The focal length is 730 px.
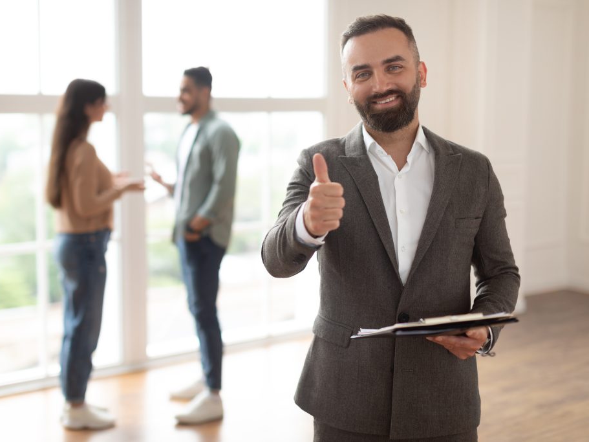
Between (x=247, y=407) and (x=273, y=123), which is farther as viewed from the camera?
(x=273, y=123)

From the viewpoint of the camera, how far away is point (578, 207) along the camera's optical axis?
6706 millimetres

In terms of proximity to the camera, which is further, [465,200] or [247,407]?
[247,407]

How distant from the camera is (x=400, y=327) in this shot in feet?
4.97

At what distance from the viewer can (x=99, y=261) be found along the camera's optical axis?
140 inches

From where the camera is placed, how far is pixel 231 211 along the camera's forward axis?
3728 mm

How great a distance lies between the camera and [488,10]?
5.44m

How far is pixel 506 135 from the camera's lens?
578 cm

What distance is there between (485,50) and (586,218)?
6.87 feet

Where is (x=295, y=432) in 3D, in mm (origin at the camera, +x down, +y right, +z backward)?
(1023, 6, -3557)

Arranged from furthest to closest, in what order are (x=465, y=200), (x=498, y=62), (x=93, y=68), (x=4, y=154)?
(x=4, y=154) > (x=498, y=62) > (x=93, y=68) > (x=465, y=200)

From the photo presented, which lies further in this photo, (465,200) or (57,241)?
(57,241)

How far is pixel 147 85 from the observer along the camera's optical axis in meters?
4.42

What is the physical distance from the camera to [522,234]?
19.5ft

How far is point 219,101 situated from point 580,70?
3.62m

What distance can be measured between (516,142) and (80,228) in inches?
146

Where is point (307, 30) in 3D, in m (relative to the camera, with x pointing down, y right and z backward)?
(-1.31, 0.09, -5.08)

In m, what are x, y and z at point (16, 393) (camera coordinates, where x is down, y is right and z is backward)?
(0.95, -1.54, -4.04)

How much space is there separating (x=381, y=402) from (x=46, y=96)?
294 cm

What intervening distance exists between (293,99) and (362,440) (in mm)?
3479

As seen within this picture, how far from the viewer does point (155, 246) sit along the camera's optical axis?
25.4 feet

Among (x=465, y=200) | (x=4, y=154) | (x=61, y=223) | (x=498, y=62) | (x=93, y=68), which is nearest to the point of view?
(x=465, y=200)

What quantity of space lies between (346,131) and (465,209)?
350 centimetres
